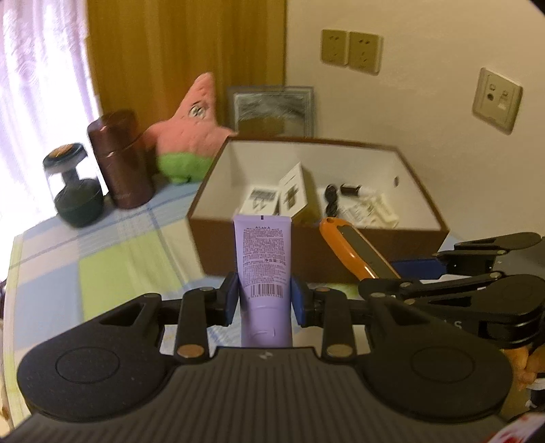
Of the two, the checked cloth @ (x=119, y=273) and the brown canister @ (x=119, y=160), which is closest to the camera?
the checked cloth
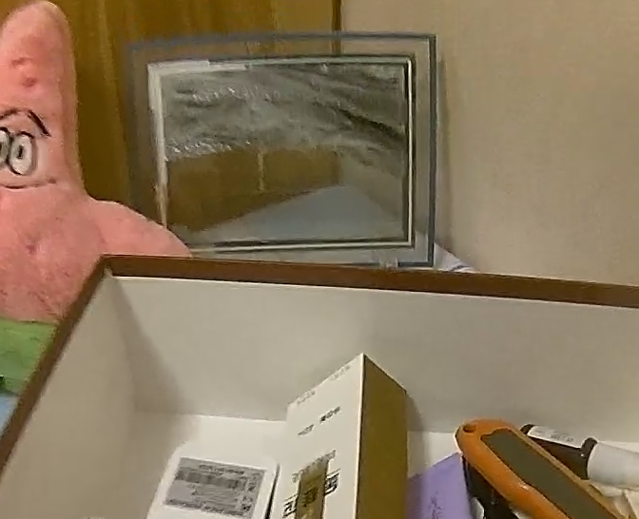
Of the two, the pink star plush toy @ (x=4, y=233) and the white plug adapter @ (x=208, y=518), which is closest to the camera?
the white plug adapter
